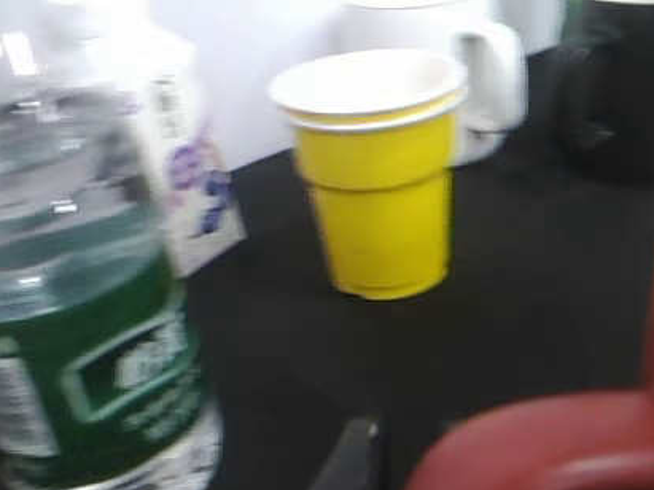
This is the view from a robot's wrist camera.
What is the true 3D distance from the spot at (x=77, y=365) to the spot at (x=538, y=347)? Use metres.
around 0.154 metres

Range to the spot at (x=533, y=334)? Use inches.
around 10.8 inches

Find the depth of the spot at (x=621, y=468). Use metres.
around 0.073 metres

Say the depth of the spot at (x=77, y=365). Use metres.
around 0.192 metres

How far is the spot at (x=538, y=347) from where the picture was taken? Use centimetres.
around 26.8 centimetres

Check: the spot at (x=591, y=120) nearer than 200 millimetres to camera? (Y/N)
N

